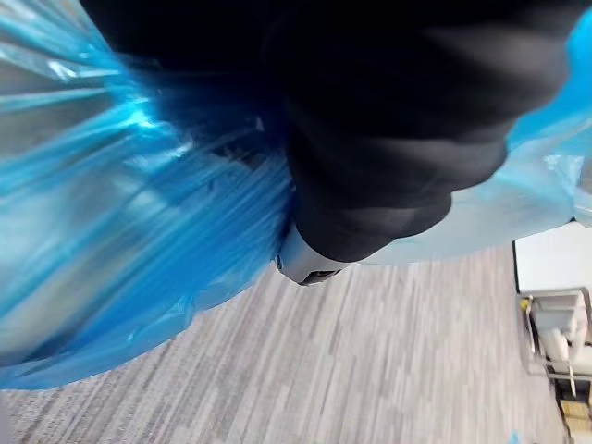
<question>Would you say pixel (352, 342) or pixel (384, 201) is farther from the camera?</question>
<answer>pixel (352, 342)</answer>
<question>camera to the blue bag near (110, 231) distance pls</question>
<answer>9.0 centimeters</answer>
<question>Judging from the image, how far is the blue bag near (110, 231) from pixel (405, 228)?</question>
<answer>9.4 centimeters</answer>
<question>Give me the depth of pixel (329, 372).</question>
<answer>90.5 centimeters</answer>
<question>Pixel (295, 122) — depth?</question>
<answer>7.8 centimeters</answer>
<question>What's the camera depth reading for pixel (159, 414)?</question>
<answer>56.5 centimeters</answer>
